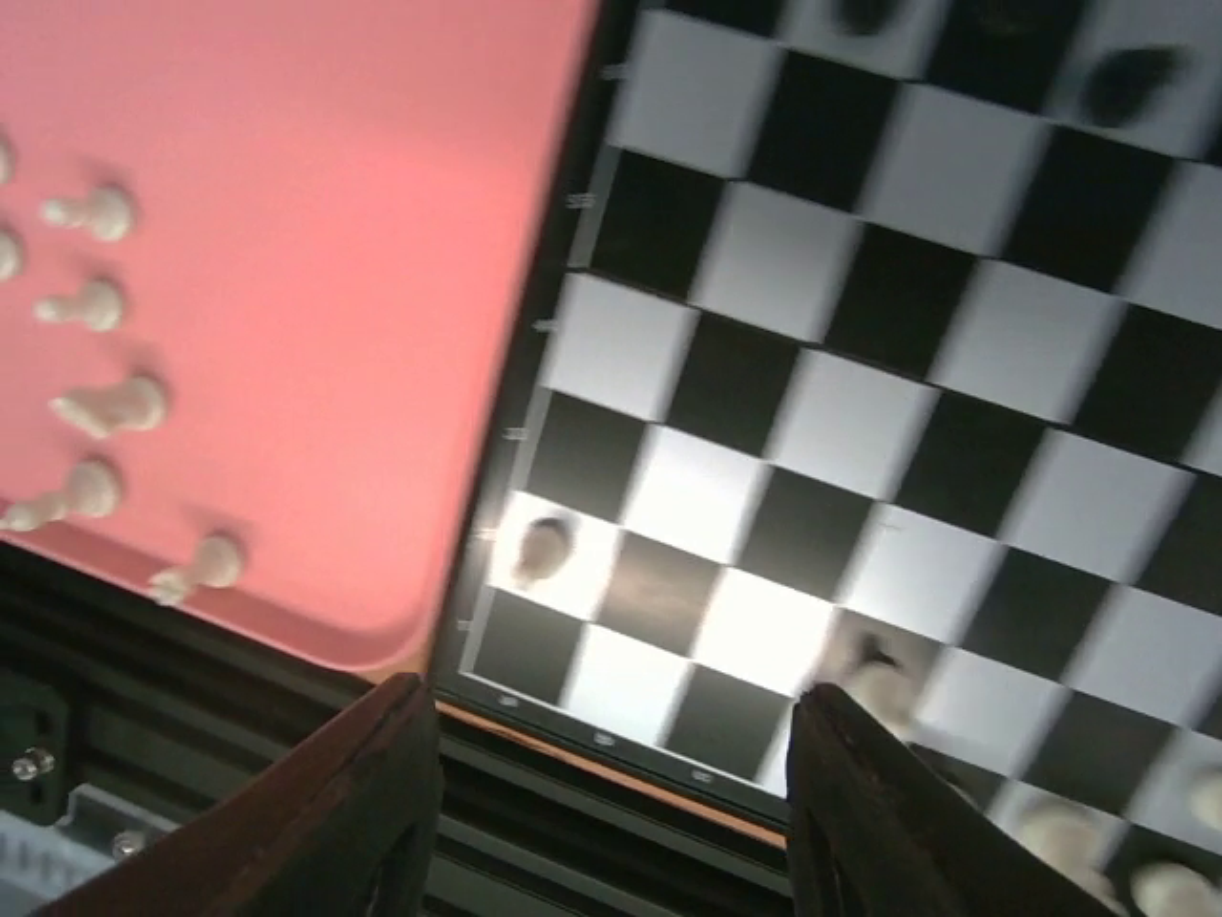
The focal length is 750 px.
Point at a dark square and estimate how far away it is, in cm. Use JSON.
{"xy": [1093, 195], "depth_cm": 16.9}
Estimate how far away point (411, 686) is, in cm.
8.6
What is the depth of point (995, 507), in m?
0.19
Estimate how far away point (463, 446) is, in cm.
22.4
